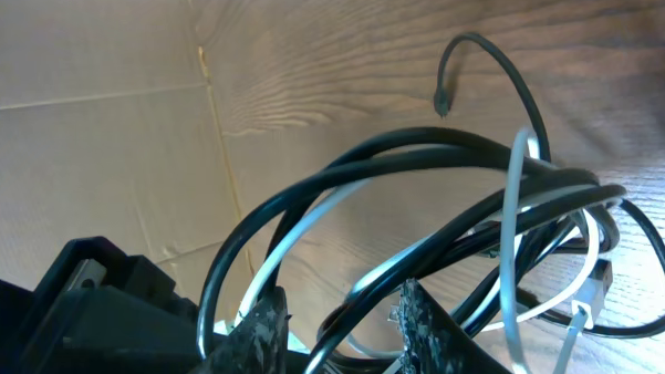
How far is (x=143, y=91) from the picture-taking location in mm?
783

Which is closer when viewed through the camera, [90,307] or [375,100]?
[90,307]

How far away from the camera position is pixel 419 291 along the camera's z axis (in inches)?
3.27

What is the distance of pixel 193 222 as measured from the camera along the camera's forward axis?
2.842 feet

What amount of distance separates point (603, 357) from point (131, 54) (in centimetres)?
90.0

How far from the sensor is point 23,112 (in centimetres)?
68.3

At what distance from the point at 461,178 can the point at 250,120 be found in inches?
18.64

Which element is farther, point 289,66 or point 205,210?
point 205,210

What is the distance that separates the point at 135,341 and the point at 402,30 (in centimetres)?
29.1

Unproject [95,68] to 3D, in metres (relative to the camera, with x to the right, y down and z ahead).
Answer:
(-0.487, -0.245, 0.735)

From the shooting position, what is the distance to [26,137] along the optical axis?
688 millimetres

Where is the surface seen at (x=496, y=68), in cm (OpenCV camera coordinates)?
(11.1, -8.1, 24.2)

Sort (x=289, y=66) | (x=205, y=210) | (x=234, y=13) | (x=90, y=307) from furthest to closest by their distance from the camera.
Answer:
(x=205, y=210)
(x=234, y=13)
(x=289, y=66)
(x=90, y=307)

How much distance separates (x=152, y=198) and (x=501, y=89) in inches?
30.65

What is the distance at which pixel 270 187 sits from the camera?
67.6 cm

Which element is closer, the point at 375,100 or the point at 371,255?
the point at 375,100

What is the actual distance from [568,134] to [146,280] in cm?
24.4

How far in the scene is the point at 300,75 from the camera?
18.65 inches

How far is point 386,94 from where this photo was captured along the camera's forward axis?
34.2cm

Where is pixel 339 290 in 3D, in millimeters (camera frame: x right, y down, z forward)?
(10, 156, 541)

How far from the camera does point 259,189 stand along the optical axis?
0.73m

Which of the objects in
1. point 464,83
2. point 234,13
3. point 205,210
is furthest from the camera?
point 205,210

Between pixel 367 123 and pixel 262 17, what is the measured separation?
0.884ft
